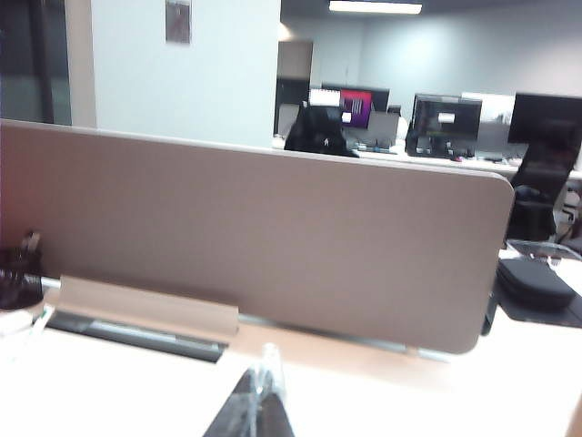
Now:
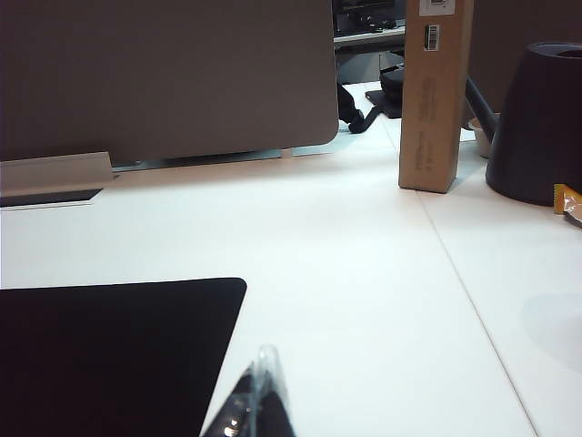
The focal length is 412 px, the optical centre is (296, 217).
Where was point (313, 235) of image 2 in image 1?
out of view
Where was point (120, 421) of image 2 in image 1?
out of view
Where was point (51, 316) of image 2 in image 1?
out of view
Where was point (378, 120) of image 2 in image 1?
[500, 321]
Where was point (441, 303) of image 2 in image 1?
out of view
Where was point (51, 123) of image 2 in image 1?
[192, 265]
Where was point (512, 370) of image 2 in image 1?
out of view
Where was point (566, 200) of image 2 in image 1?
out of view
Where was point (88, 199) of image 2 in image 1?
[214, 363]
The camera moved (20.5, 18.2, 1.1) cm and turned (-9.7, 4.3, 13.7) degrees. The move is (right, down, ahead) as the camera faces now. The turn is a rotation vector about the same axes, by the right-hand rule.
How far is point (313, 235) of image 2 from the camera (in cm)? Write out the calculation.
Match in image 1: out of view, so can't triangulate
Estimated depth ~ 50.0 cm
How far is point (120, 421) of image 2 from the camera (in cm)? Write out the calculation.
Match in image 1: out of view, so can't triangulate
Estimated depth ~ 28.5 cm
